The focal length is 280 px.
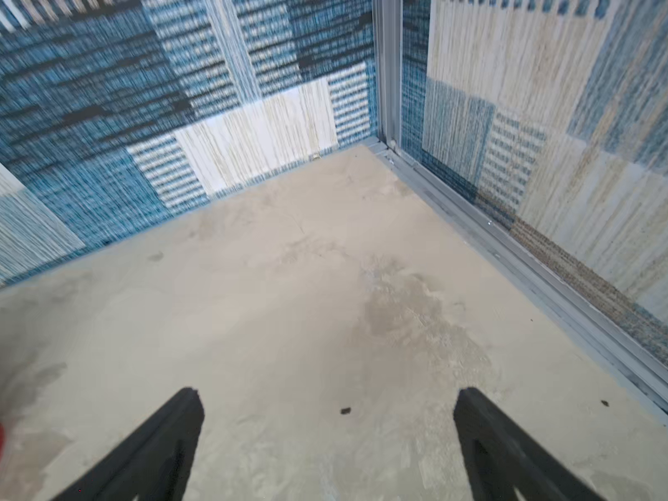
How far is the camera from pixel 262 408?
10.22 inches

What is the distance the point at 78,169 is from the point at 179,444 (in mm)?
494

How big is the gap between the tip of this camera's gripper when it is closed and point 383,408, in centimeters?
17.2

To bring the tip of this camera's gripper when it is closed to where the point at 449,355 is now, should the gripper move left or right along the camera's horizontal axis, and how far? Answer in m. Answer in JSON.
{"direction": "right", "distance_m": 0.107}

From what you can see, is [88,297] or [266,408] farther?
[88,297]

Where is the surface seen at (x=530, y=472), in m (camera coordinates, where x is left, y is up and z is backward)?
(-0.044, -0.046, -0.064)

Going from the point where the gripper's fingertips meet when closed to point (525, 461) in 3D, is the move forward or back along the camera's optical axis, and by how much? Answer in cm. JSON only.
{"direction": "back", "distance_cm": 2.9}

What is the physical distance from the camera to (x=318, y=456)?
229mm

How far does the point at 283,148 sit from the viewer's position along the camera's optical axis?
49.9 cm

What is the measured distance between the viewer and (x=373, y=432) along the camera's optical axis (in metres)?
0.23

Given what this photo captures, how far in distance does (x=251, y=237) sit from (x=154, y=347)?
0.577 feet

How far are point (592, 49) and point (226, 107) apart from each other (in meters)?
0.43

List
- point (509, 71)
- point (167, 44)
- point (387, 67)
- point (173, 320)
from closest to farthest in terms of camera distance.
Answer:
1. point (509, 71)
2. point (173, 320)
3. point (167, 44)
4. point (387, 67)

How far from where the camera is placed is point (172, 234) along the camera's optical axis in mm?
452

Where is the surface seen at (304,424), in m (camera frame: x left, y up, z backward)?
(0.026, -0.141, -0.246)

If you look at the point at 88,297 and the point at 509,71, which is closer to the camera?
the point at 509,71

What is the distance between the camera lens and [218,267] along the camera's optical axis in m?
0.39

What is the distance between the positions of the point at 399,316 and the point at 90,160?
481mm

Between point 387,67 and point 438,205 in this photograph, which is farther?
point 387,67

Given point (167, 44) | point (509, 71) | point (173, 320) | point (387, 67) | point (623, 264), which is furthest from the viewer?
point (387, 67)

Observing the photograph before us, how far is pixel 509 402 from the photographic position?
0.761 ft

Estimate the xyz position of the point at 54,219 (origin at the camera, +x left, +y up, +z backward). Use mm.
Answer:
(441, 46, -430)

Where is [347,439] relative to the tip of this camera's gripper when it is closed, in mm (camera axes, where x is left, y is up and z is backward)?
(-13, -95, -138)

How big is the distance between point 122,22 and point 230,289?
33.3 centimetres

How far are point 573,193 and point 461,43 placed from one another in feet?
0.65

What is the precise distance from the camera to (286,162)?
515mm

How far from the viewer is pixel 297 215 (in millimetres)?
427
